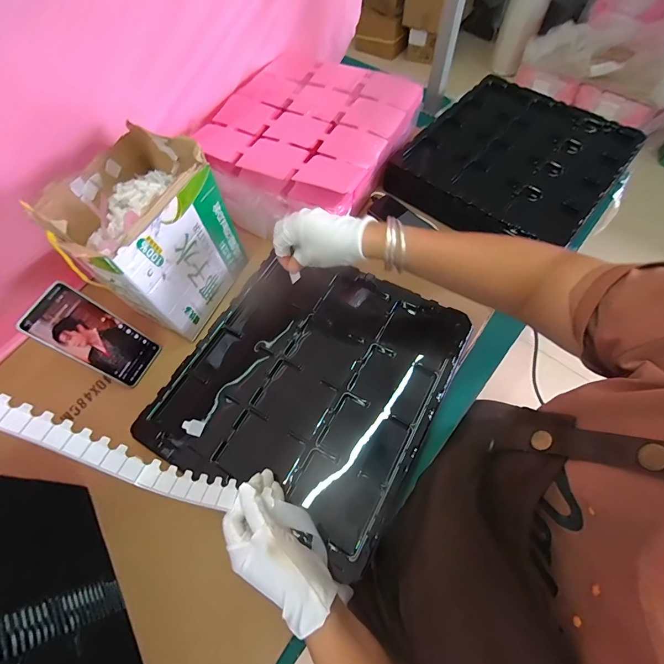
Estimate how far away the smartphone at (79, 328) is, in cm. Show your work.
Edges: (35, 302), (147, 370)
Real span across the line of sight: about 18.5 cm
Apparent span = sqrt((147 - 35)^2 + (370 - 302)^2) = 131 px
Focal length: about 350 px
Distance from the camera = focal length * real span / apparent span = 350 * 18.5 / 131 = 49.4 cm
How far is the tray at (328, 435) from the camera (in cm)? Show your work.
Edges: (367, 274), (221, 486)
Real span across the line of sight: about 37.2 cm
Apparent span = sqrt((367 - 221)^2 + (486 - 274)^2) = 257 px
Distance from the camera = focal length * real span / apparent span = 350 * 37.2 / 257 = 50.7 cm
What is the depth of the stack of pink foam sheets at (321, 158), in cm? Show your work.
Edges: (193, 133), (410, 131)
Real span across the line of sight: about 39.2 cm
Apparent span = sqrt((410 - 193)^2 + (133 - 131)^2) = 217 px
Distance from the camera = focal length * real span / apparent span = 350 * 39.2 / 217 = 63.2 cm
